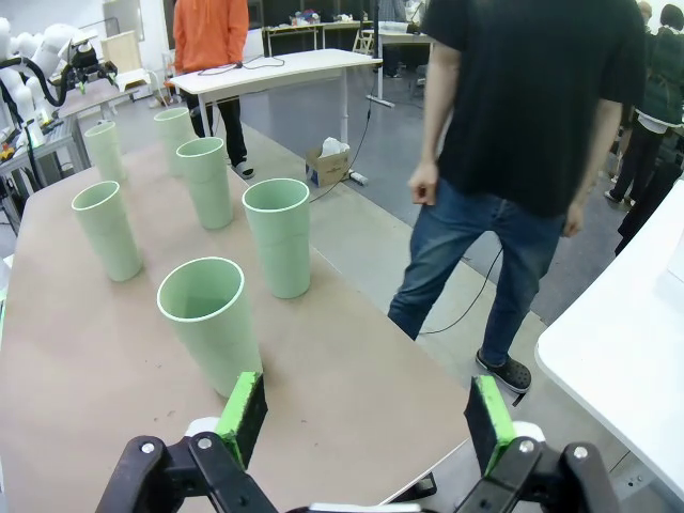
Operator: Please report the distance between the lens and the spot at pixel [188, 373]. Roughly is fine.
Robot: The depth is 0.47 meters.
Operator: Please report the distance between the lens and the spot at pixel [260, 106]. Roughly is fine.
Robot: The depth is 4.52 meters.
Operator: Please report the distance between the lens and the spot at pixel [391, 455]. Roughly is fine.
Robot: The depth is 0.39 meters.
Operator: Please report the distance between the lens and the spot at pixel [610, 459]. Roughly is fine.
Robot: The depth is 1.13 meters.
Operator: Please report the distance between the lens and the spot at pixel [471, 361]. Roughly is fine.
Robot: The depth is 1.58 meters.
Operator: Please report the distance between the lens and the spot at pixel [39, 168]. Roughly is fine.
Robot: The depth is 1.92 meters.
